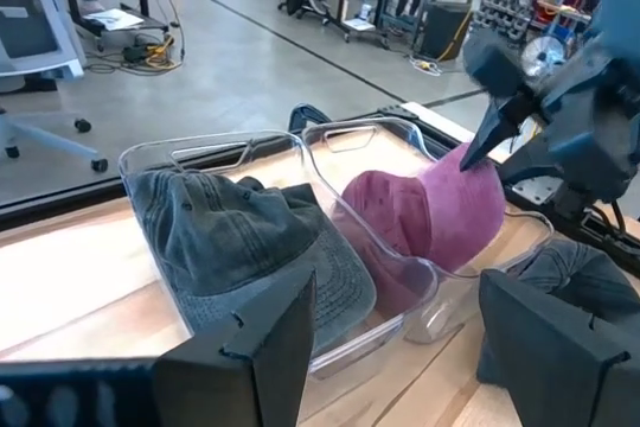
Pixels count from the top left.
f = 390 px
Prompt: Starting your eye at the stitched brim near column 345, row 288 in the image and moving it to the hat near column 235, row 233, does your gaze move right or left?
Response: Left.

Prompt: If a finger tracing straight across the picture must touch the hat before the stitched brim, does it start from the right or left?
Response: Left.

